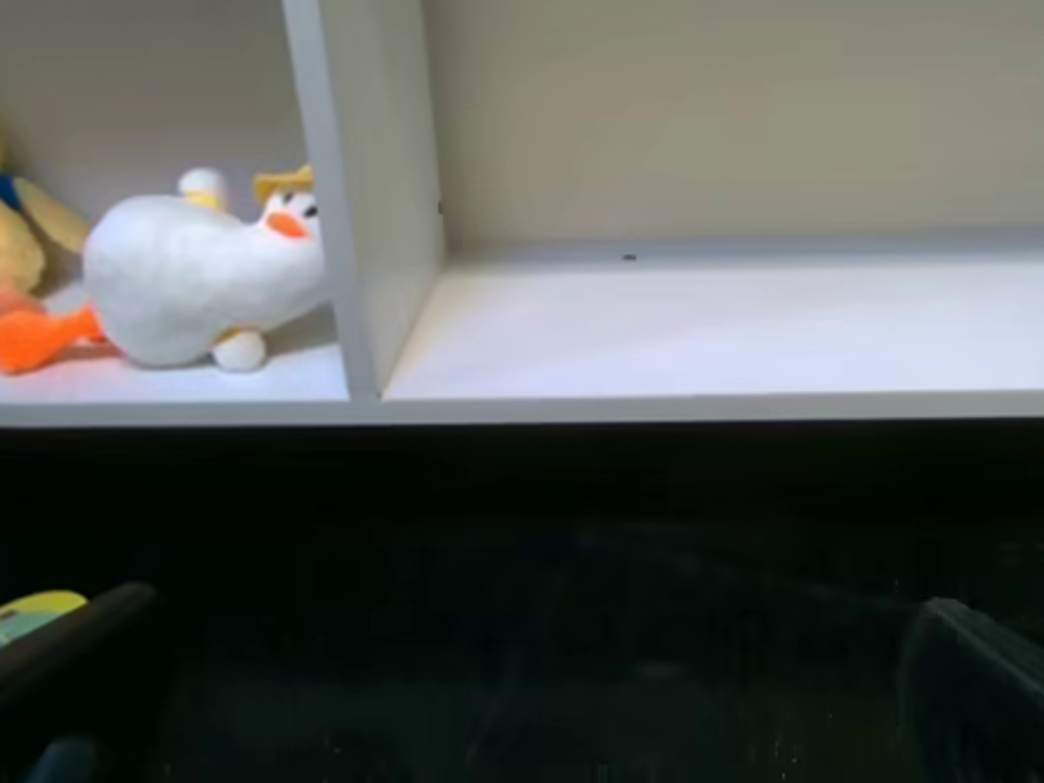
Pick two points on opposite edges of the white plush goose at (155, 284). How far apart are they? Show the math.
Actual size ≈ 7.3 cm
Edge pixels: (154, 197), (156, 364)
Apparent size = √((156 - 154)² + (364 - 197)²) = 167 px
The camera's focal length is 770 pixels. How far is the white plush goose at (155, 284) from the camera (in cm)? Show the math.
Distance from the camera = focal length × actual size / apparent size = 770 × 7.3 / 167 = 33.7 cm
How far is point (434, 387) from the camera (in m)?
0.321
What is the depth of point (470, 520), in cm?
37.5
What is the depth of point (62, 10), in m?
0.407
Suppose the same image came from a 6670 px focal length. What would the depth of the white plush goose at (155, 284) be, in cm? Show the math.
Distance from the camera = focal length × actual size / apparent size = 6670 × 7.3 / 167 = 291.6 cm
